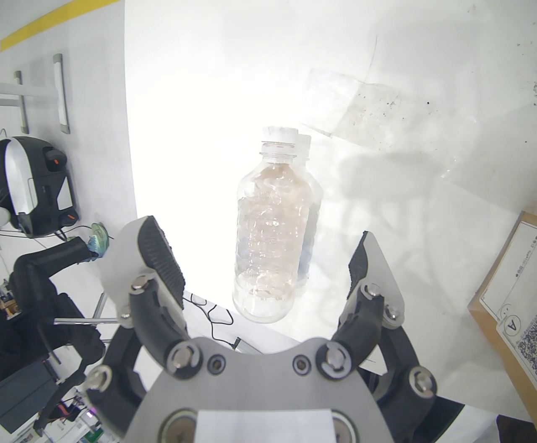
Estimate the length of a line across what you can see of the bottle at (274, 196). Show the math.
Actual size ~ 17.4 cm
Edges: (268, 322), (278, 126)
Apparent size = sqrt((278 - 268)**2 + (322 - 126)**2) = 196 px
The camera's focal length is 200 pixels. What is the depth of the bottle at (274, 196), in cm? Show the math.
Depth = focal length * actual size / apparent size = 200 * 17.4 / 196 = 17.8 cm
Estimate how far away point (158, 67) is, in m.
0.219
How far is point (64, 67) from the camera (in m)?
1.114
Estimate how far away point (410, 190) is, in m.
0.164
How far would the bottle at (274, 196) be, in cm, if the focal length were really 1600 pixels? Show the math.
Depth = focal length * actual size / apparent size = 1600 * 17.4 / 196 = 142.0 cm
